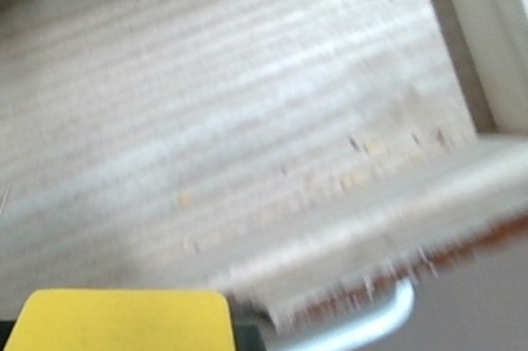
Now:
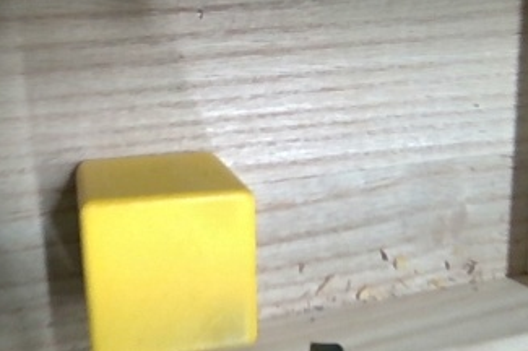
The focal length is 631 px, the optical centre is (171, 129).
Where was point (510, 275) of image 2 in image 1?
[480, 134]
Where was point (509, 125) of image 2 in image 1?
[426, 7]
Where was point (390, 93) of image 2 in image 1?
[309, 9]
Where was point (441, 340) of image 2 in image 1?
[407, 193]
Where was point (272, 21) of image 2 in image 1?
out of view
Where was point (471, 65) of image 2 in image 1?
out of view
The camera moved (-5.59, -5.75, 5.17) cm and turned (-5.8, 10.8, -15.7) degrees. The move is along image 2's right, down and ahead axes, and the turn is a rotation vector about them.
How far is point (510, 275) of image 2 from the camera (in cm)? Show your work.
Match in image 1: (480, 134)
Lens distortion: small
With the camera's turn undone = (480, 134) rotated by (5.8, -10.8, 15.7) degrees = (341, 135)
Disparity in x = 341 − 510 = -169 px
Pixels from centre = 341 − 171 = 170 px
Depth = (focal length × move right − pixels from centre × move ahead) ÷ disparity = (631 × (-5.59) − 170 × 5.17) ÷ (-169) = (-3527.29 − 878.9) ÷ (-169) = -4406.19 ÷ (-169) = 26.1 cm
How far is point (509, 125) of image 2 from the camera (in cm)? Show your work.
Match in image 1: (426, 7)
Lens distortion: small
With the camera's turn undone = (426, 7) rotated by (5.8, -10.8, 15.7) degrees = (331, 5)
Disparity in x = 331 − 509 = -178 px
Pixels from centre = 331 − 171 = 160 px
Depth = (focal length × move right − pixels from centre × move ahead) ÷ disparity = (631 × (-5.59) − 160 × 5.17) ÷ (-178) = (-3527.29 − 827.2) ÷ (-178) = -4354.49 ÷ (-178) = 24.5 cm
